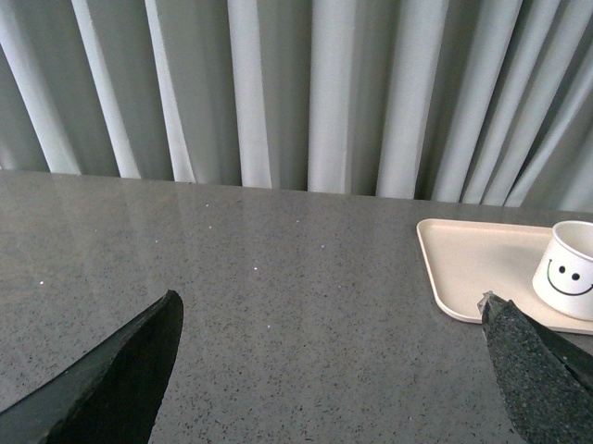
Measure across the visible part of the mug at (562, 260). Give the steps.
Physical span ≈ 10.6 cm
Endpoints: (562, 222), (562, 313)
Span in the image = 313 - 222 = 91 px
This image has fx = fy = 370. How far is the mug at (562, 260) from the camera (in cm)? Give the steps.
Distance = focal length × physical span / span in the image = 370 × 10.6 / 91 = 43.1 cm
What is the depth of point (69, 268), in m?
0.496
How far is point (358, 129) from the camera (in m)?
0.641
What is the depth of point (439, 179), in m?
0.675
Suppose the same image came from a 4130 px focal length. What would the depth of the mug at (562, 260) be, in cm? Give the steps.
Distance = focal length × physical span / span in the image = 4130 × 10.6 / 91 = 481.1 cm
